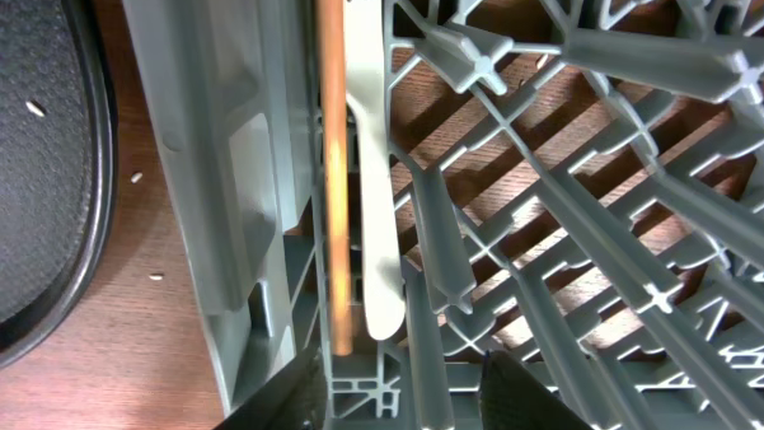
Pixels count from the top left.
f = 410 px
[request] In the gripper's camera frame: up or down to point at the white fork near [375, 182]?
[reply] The answer is up.
[request] How far must I push the gripper forward so the fingertips line up with the white fork near [375, 182], in meters?
[reply] Roughly 0.077 m ahead of the tips.
[request] How far should the hand move laterally to line up with the white fork near [375, 182], in meters?
[reply] 0.011 m left or so.
